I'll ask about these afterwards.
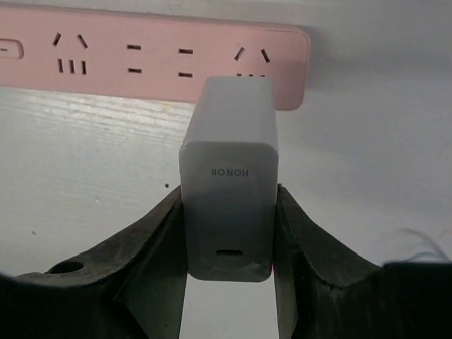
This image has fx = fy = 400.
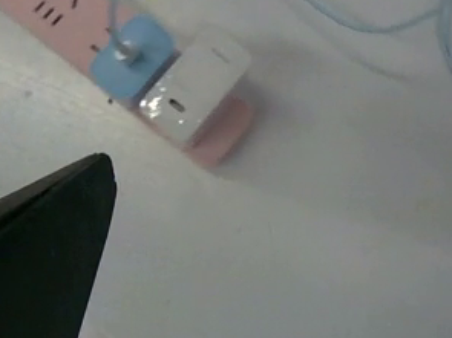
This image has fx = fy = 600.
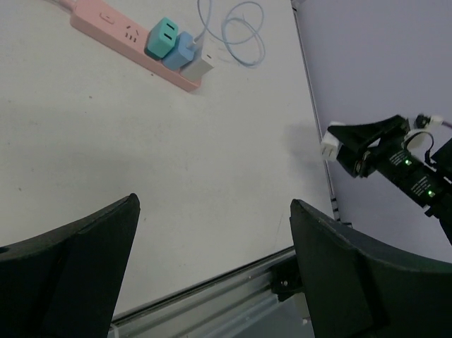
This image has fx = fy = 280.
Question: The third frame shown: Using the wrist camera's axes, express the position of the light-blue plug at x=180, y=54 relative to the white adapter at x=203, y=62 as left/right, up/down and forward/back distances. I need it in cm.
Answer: left: 3.0, then up: 0.7, then back: 1.3

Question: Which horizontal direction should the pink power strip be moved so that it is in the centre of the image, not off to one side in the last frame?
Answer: right

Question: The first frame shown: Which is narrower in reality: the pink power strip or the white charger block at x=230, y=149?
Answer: white charger block

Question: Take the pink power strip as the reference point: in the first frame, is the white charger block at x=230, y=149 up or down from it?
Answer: down

